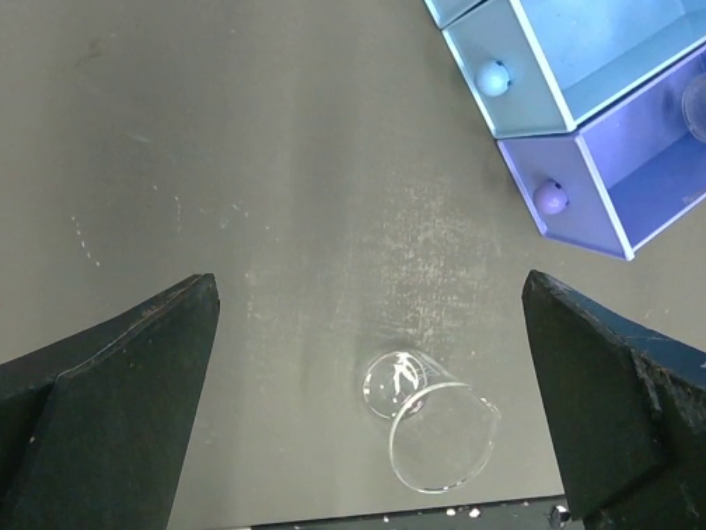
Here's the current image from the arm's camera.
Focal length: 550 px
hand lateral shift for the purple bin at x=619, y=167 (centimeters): 17 to the right
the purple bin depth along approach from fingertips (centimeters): 18
